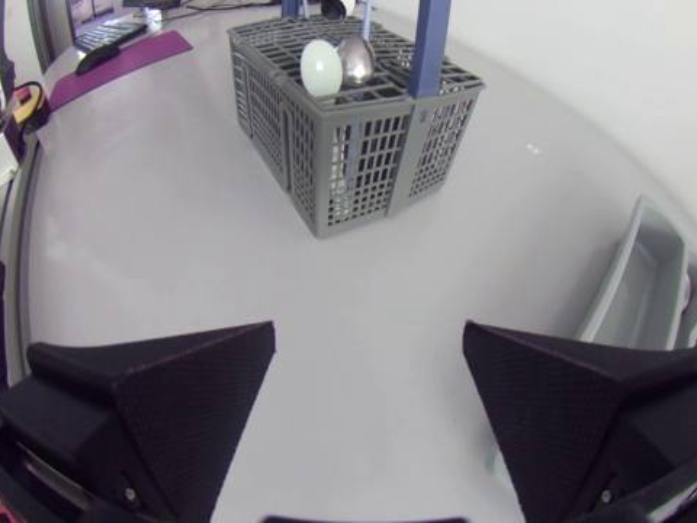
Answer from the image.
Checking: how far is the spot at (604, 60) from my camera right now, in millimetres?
roughly 393 millimetres
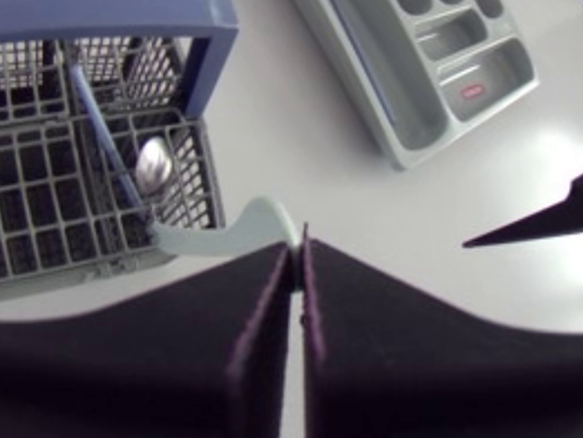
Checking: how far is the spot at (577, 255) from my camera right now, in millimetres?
roughly 557 millimetres
